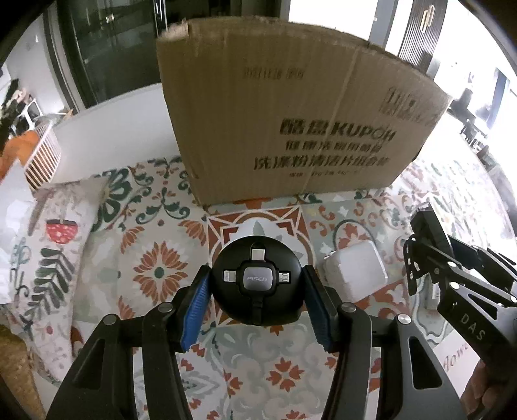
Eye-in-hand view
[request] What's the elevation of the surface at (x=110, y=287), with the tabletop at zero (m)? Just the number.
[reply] 0.000
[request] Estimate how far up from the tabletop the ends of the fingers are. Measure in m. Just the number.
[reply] 0.031
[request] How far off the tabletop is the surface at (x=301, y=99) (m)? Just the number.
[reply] 0.110
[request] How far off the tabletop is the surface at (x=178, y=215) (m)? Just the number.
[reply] 0.000
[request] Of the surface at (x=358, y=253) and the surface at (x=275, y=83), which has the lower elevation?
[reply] surface at (x=358, y=253)
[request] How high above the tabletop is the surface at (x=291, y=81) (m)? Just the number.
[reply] 0.122
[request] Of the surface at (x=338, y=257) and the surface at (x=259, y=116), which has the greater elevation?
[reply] surface at (x=259, y=116)
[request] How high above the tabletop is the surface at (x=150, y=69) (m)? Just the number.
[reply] 0.030
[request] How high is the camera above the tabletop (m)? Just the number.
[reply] 0.162
